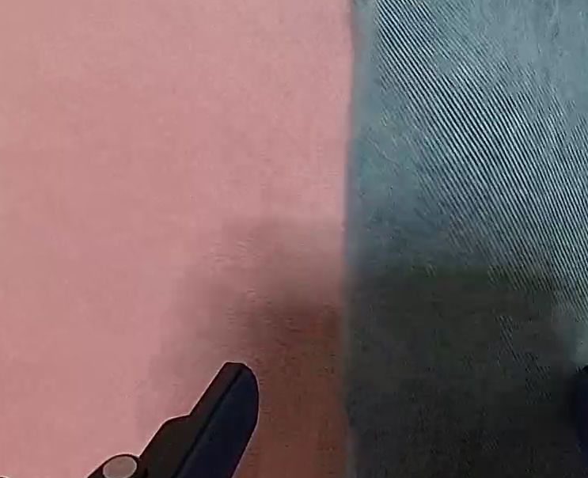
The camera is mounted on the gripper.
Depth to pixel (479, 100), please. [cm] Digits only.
12.3
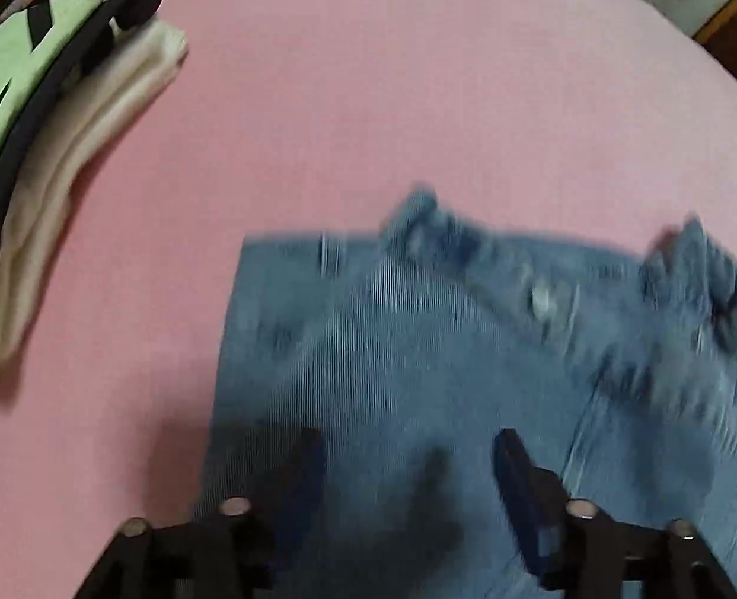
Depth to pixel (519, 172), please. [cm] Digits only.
20.3
